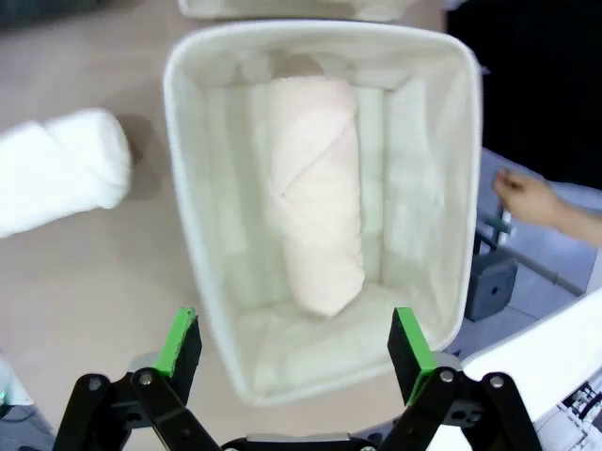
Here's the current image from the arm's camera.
Q: In this image, which is closer: the spot at <178, 320> or the spot at <430, 148>?
A: The spot at <178, 320>
Q: What distance separates the spot at <257, 363> from the camera? Roughly is fine.
A: 294 millimeters
Q: What's the range from the camera to the spot at <378, 266>? Roughly is fine.
A: 394 millimeters
Q: what is distance of the spot at <89, 285> to the camera
Roughly is fine.
A: 311 millimeters
Q: Range to the spot at <300, 286>? Roughly is fine.
A: 321 millimeters
Q: distance from camera to the spot at <250, 342>? Roughly is fine.
A: 314 millimeters
